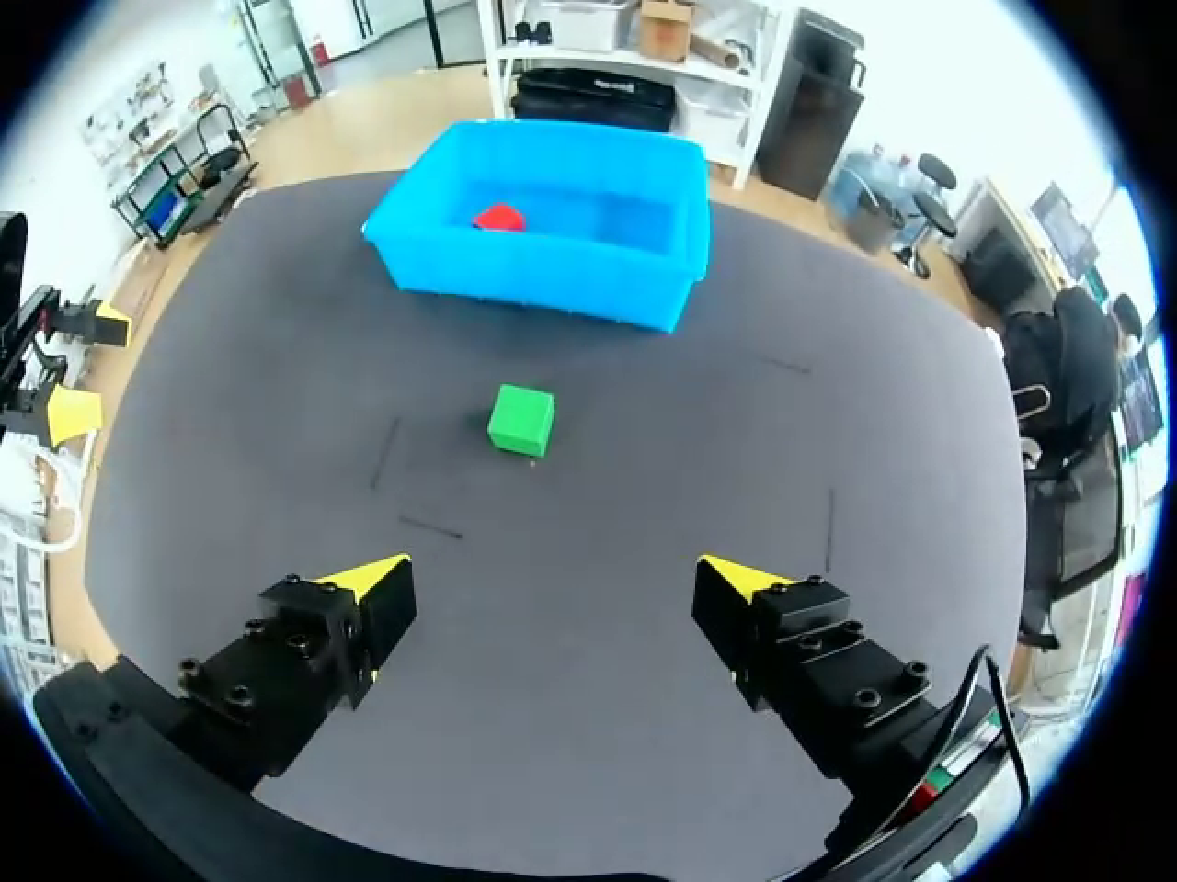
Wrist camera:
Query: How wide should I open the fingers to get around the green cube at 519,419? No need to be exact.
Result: Around 35 millimeters, I'd say.
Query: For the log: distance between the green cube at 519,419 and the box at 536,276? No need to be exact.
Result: Somewhere around 97 millimeters.
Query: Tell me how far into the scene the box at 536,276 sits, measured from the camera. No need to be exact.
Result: 237 millimeters or so.
